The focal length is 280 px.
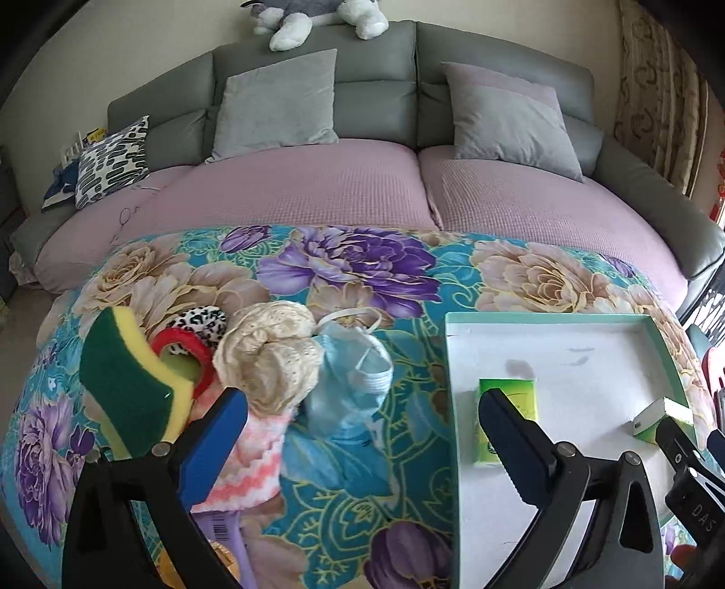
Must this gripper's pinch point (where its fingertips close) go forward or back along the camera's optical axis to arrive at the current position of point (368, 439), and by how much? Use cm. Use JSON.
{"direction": "forward", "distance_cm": 5.0}

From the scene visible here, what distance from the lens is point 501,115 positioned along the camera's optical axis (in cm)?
52.1

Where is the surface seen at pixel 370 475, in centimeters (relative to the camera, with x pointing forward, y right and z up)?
(16.3, 0.6, -10.9)

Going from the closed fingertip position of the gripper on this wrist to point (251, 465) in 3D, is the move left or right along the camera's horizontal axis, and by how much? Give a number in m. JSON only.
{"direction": "left", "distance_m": 0.067}

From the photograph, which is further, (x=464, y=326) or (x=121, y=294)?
(x=121, y=294)

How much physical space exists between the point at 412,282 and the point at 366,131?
68.1cm

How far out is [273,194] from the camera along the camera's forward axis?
17.56 inches

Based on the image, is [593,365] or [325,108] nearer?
[593,365]

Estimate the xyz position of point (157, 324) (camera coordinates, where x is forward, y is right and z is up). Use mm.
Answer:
(249, -225, -13)

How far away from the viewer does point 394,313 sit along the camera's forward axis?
10.07 inches

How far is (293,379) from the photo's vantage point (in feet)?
0.52

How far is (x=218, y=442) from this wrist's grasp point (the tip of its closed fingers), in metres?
0.07

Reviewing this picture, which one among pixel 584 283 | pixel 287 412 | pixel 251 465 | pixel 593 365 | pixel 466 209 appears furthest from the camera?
pixel 466 209

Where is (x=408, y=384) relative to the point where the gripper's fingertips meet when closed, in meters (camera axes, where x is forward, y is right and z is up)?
(0.078, 0.036, -0.021)

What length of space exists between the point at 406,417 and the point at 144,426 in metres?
0.18

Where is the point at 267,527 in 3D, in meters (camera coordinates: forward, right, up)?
(0.137, -0.063, -0.144)

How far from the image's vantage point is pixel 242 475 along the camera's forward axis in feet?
0.45

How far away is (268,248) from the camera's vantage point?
328 millimetres

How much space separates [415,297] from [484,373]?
0.328 feet

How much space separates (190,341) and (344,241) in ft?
0.71

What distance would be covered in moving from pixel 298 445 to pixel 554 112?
3.250 ft

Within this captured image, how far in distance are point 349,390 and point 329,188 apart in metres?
0.38

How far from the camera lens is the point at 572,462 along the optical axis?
0.181ft

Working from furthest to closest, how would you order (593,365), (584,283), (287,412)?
(584,283) > (593,365) > (287,412)

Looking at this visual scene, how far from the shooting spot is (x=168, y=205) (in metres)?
0.48

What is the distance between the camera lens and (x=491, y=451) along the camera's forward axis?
5.77 inches
